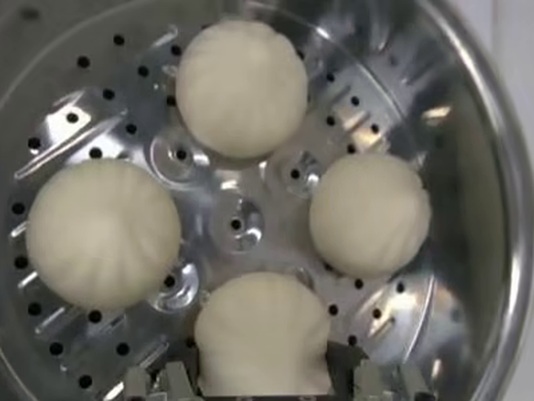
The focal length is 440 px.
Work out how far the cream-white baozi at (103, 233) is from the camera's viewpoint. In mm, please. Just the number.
181

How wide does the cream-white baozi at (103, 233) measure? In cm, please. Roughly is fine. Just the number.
6

